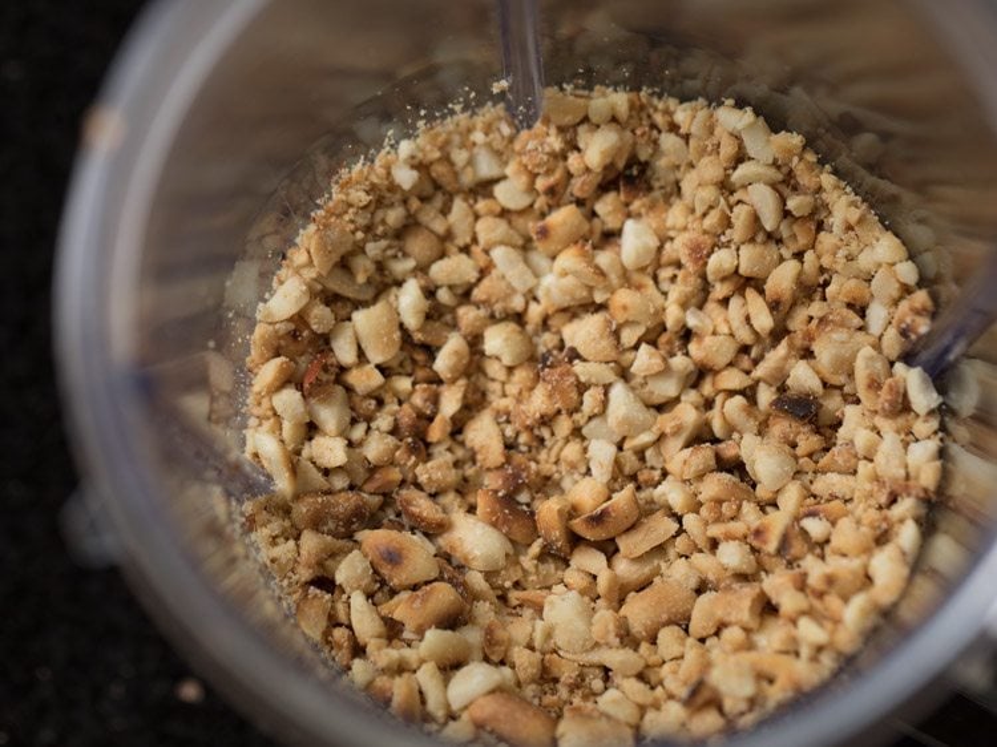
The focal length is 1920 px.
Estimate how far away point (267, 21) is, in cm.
20.2
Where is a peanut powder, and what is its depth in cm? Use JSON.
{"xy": [592, 424], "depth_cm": 22.1}
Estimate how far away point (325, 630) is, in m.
0.21
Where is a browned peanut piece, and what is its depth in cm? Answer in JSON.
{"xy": [430, 608], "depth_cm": 21.1}
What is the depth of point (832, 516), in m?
0.21
